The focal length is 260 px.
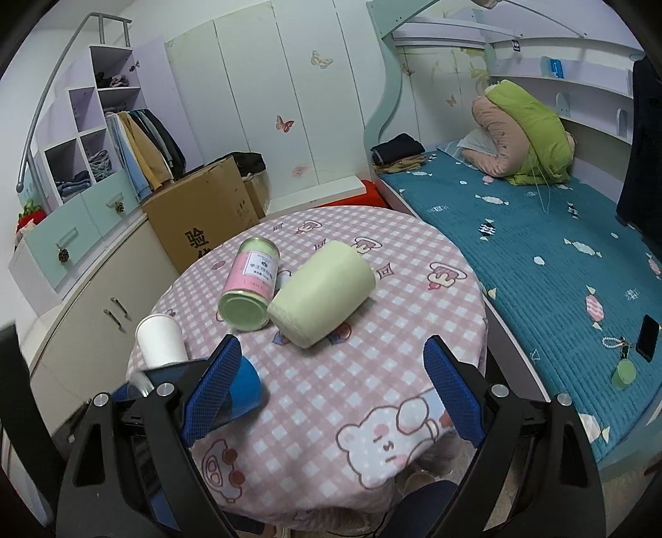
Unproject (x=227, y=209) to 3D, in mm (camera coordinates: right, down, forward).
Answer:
(-451, -264, 1039)

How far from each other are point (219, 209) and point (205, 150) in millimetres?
792

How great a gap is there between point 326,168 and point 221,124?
2.615 feet

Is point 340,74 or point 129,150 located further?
point 340,74

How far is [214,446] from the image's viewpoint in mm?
188

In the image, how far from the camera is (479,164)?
120.3 centimetres

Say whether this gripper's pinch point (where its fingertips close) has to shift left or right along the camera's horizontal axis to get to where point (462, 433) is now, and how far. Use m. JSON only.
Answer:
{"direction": "right", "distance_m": 0.045}

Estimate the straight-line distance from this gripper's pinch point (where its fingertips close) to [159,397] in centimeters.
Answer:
8.8

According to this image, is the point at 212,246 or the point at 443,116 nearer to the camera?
the point at 212,246

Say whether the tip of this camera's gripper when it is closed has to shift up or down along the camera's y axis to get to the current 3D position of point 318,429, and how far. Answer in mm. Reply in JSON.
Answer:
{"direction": "down", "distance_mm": 103}

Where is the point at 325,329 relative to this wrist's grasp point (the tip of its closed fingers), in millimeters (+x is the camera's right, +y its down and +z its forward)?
(-6, 23, 118)

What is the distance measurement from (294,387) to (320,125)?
5.396ft

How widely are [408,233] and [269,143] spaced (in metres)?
1.465

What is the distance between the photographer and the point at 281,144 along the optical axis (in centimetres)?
153.4

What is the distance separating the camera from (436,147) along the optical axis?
1620 mm

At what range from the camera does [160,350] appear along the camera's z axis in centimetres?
24.0

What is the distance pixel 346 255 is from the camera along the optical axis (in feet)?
0.851

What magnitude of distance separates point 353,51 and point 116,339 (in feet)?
6.517

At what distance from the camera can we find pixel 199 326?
0.343 m

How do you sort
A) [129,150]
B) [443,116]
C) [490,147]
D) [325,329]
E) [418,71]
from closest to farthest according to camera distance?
[325,329], [129,150], [490,147], [418,71], [443,116]

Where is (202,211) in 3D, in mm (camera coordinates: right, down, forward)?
(-567, -257, 1013)

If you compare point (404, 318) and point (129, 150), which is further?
point (129, 150)

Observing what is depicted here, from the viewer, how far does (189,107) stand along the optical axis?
1.263 meters

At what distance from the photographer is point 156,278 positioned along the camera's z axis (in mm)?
1011

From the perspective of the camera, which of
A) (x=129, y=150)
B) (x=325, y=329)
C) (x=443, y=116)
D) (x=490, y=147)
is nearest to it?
(x=325, y=329)

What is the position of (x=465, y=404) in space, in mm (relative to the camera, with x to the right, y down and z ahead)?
(46, 46, 69)

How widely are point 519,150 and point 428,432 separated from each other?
1366 mm
